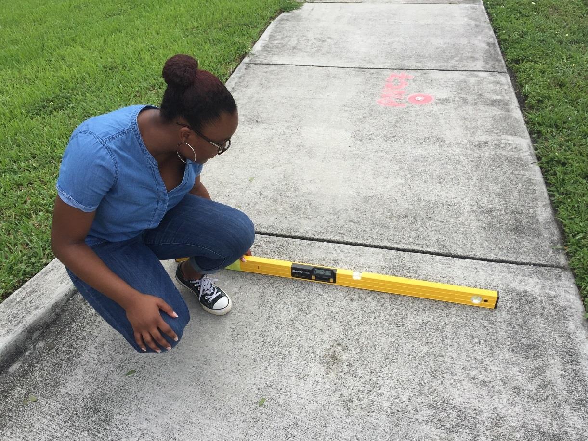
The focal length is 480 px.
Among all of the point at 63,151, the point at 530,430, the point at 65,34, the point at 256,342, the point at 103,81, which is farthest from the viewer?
the point at 65,34

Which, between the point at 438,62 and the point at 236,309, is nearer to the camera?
the point at 236,309

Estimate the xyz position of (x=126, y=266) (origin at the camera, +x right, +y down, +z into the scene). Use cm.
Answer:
(-71, 19, 202)

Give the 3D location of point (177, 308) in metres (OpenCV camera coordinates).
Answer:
(-0.50, 0.38, 2.08)

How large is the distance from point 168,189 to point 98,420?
101 cm

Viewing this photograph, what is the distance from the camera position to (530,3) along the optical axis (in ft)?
19.3

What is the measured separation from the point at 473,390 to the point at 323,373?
0.64m

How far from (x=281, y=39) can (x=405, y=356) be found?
4.31 meters

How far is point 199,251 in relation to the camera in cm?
229

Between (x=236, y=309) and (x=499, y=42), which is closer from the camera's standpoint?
(x=236, y=309)

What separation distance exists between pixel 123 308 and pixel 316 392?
0.89m

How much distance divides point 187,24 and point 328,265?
168 inches

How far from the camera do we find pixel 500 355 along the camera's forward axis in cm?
218

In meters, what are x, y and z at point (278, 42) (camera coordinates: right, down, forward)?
(-0.17, -2.02, 5.42)

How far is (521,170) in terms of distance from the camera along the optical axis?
329 cm

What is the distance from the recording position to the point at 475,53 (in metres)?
4.91

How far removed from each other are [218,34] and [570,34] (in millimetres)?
3773

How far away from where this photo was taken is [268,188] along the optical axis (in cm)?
330

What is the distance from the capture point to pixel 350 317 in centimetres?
240

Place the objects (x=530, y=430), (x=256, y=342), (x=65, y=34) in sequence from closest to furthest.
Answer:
(x=530, y=430) → (x=256, y=342) → (x=65, y=34)

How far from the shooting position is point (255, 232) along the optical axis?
2967 millimetres

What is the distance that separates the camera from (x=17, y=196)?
3.20m

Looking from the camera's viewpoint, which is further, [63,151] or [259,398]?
[63,151]
